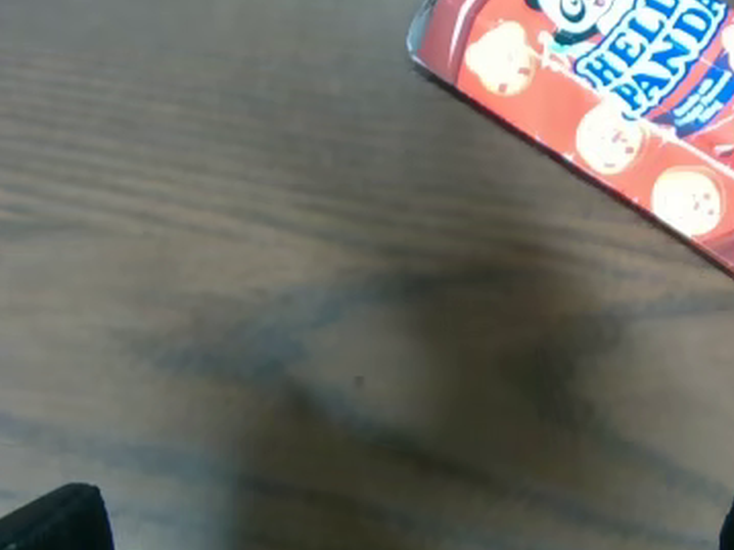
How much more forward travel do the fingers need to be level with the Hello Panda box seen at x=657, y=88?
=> 13.4cm forward.
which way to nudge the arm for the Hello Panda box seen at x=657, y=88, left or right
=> I'd say right.
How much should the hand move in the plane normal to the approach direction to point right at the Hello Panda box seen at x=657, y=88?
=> Go 7.4cm right and 3.9cm up.
